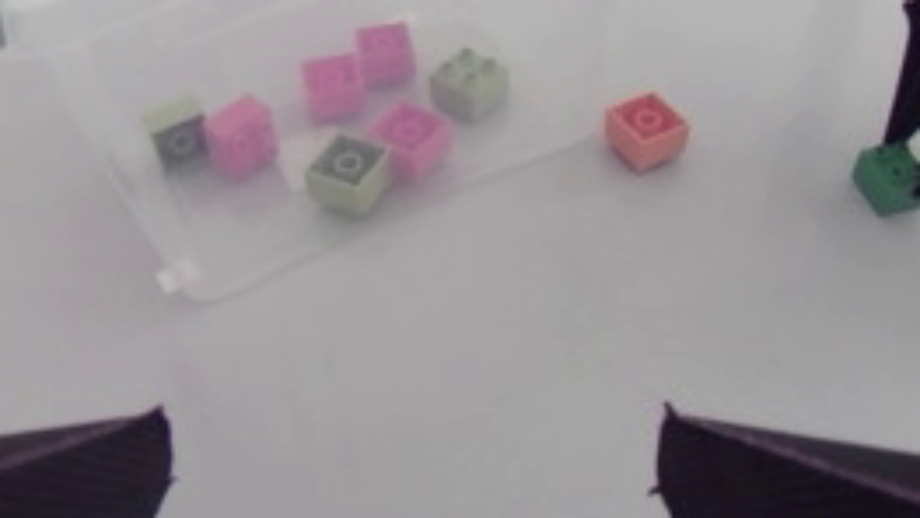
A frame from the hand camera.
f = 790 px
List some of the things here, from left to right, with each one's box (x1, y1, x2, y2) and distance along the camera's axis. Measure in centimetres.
- grey-green toy block: [143, 98, 206, 172], 27.8 cm
- pink toy block: [203, 94, 276, 178], 29.7 cm
- pink toy block: [301, 52, 364, 122], 30.3 cm
- grey-green toy block: [304, 133, 392, 217], 34.5 cm
- pink toy block: [357, 24, 416, 88], 30.1 cm
- pink toy block: [371, 102, 451, 182], 35.1 cm
- grey-green toy block: [430, 49, 511, 122], 34.0 cm
- pink toy block: [605, 94, 689, 172], 38.7 cm

